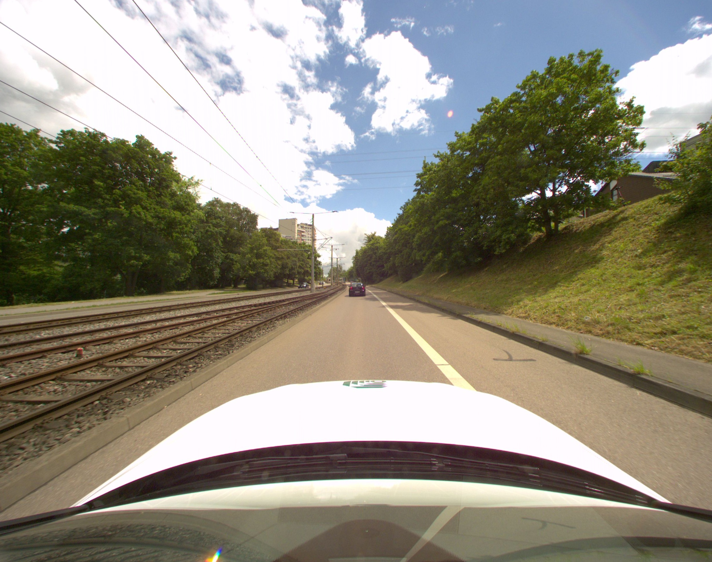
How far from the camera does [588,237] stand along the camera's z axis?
1369cm

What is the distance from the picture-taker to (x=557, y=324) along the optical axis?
24.3 ft

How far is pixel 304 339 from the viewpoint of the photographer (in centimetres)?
702

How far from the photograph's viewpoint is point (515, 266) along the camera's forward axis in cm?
1697

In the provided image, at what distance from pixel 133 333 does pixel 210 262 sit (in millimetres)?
38924

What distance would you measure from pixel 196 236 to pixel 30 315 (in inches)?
1160

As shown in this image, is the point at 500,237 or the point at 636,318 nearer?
the point at 636,318

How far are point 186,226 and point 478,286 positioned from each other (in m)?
32.5

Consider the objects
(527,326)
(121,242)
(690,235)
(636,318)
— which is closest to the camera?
(636,318)

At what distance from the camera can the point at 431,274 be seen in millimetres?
36005

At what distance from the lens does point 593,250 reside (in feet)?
39.2

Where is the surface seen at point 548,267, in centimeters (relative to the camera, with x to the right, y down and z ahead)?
(949, -58, 1351)

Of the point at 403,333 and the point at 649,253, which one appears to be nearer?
the point at 403,333

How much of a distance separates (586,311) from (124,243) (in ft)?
118

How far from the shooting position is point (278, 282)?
191 ft

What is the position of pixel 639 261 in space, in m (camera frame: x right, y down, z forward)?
(9.26, -0.58, 8.85)

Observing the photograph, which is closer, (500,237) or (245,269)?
(500,237)

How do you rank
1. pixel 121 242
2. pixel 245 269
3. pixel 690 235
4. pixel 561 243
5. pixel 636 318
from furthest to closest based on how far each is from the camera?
pixel 245 269 → pixel 121 242 → pixel 561 243 → pixel 690 235 → pixel 636 318

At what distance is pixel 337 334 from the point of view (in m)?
7.62

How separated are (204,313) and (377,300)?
12.4 metres

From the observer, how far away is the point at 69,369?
463 centimetres

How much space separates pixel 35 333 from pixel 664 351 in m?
15.7

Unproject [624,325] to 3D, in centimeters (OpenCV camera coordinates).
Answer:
(578, 99, 586)
